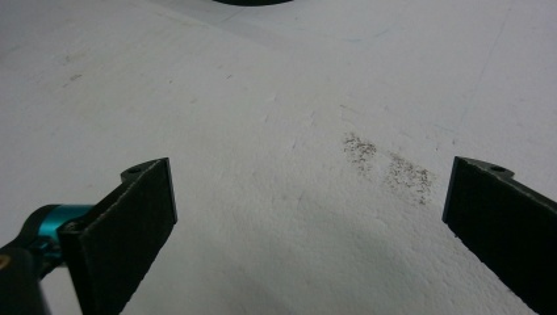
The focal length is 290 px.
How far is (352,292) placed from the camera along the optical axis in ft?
0.380

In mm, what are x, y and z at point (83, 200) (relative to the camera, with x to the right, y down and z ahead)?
(-106, 23, 154)

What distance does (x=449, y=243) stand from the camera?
0.404 feet

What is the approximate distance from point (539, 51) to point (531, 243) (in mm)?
192

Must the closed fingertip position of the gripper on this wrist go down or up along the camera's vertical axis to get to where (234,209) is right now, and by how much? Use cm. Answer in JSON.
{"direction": "down", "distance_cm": 2.0}

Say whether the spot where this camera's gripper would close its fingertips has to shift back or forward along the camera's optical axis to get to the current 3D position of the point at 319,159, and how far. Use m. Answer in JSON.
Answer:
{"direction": "forward", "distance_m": 0.043}

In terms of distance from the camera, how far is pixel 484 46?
0.651 feet

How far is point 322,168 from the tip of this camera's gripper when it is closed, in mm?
42

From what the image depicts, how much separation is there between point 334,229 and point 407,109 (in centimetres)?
8.9

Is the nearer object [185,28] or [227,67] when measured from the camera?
[227,67]

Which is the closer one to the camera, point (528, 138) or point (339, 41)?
point (528, 138)

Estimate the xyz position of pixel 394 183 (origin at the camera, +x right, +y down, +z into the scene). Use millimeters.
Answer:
(58, 13, 143)

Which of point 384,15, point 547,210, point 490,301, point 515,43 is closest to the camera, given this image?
point 547,210

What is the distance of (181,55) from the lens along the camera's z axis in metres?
0.227

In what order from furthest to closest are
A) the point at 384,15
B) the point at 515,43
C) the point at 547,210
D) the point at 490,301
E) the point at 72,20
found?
the point at 72,20, the point at 384,15, the point at 515,43, the point at 490,301, the point at 547,210

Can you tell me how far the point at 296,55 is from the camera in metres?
0.212

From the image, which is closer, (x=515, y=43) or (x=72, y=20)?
(x=515, y=43)

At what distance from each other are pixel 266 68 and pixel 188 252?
5.33 inches

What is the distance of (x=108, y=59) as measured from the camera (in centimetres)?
23.5

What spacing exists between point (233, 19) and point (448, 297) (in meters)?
0.251

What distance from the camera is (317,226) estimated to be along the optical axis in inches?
5.26

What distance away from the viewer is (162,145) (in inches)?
6.80

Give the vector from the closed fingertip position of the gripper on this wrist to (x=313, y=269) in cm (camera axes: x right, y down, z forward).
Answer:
(0.6, 4.2, 1.0)

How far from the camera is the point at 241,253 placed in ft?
0.424

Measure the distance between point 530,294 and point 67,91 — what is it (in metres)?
0.276

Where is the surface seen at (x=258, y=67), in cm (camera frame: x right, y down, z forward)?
(-1.5, -6.5, 20.8)

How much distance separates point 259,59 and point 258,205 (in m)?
0.120
